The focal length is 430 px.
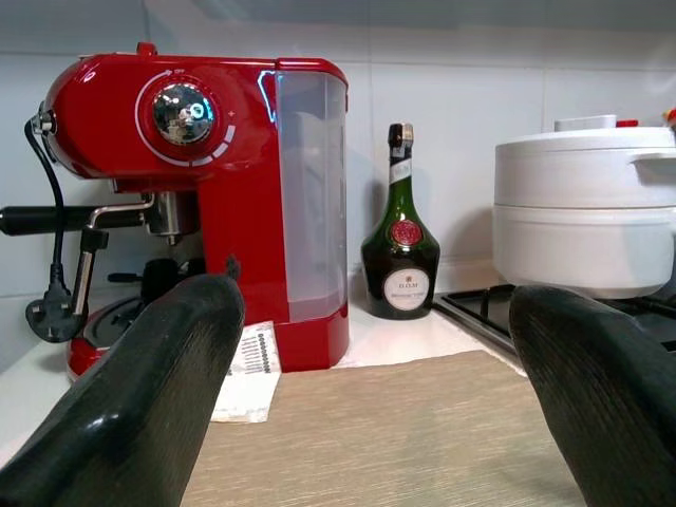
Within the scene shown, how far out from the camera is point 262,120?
35.1 centimetres

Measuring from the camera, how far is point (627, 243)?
425 millimetres

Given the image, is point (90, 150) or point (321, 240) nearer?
point (90, 150)

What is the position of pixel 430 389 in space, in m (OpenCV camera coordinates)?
(0.075, 0.112, 0.360)

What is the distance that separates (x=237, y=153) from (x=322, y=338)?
0.593ft

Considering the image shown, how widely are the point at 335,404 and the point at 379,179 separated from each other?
1.206ft

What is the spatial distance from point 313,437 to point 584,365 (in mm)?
257

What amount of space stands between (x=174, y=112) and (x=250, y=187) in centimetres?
8.0

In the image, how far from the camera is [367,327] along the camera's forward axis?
0.521 meters

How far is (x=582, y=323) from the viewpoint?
0.074m

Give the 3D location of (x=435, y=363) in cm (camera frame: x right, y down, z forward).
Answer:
(9.0, 10.3, 41.0)

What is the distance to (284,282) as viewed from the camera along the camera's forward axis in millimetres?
380

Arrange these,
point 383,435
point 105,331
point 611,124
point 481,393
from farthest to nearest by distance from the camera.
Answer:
point 611,124 → point 105,331 → point 481,393 → point 383,435

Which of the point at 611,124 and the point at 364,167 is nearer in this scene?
the point at 611,124

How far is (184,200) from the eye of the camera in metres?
0.405

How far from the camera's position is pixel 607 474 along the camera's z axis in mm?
68

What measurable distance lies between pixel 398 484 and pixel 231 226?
0.230m

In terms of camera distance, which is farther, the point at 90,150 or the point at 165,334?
the point at 90,150

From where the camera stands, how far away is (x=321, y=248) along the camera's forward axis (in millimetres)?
398

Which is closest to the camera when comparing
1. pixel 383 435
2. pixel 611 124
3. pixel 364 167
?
pixel 383 435

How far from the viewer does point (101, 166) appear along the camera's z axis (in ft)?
1.083

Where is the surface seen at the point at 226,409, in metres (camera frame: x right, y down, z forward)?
(-0.087, 0.117, 0.328)

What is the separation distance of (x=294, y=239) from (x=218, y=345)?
29.6 centimetres
